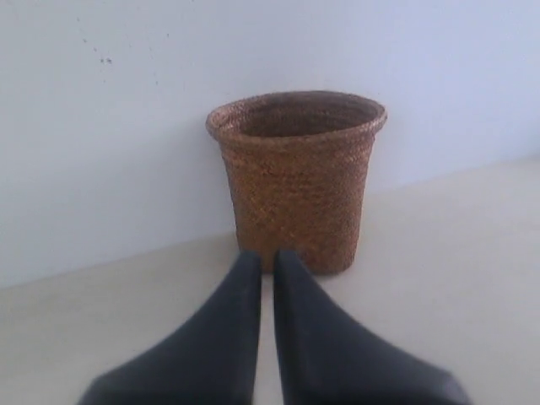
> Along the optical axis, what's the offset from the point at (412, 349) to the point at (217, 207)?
The distance from the camera to the point at (217, 207) exceeds that to the point at (412, 349) by 25.5 cm.
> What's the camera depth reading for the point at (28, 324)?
The image puts the point at (28, 324) at a depth of 57.3 cm.
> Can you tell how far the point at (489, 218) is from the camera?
Seen from the camera, the point at (489, 218) lies at a depth of 75.0 cm.
